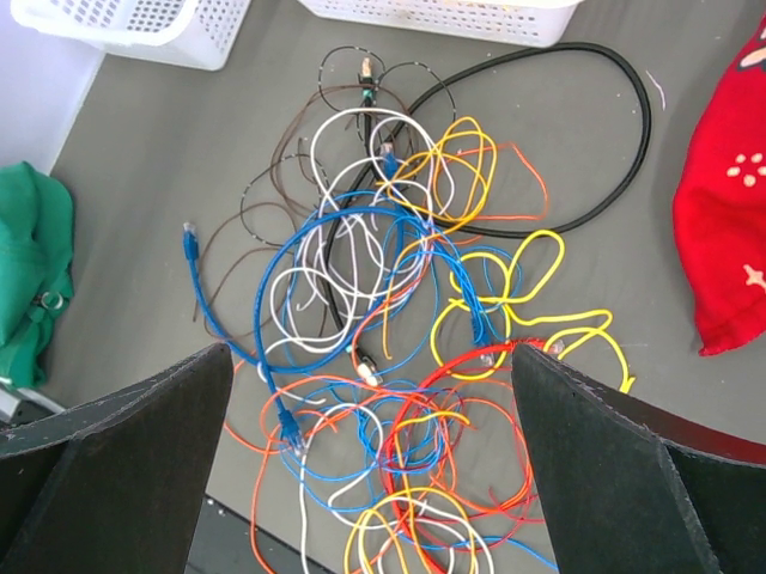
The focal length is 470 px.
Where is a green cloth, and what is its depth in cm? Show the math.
Position in the image: (36, 203)
Opposite edges: (36, 171), (36, 384)
Apparent size = 384 − 171 = 213 px
True size ≈ 25.1 cm
Distance = focal length × true size / apparent size = 470 × 25.1 / 213 = 55.4 cm
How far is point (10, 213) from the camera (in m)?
0.486
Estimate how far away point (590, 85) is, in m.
0.428
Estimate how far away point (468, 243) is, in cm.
43.0
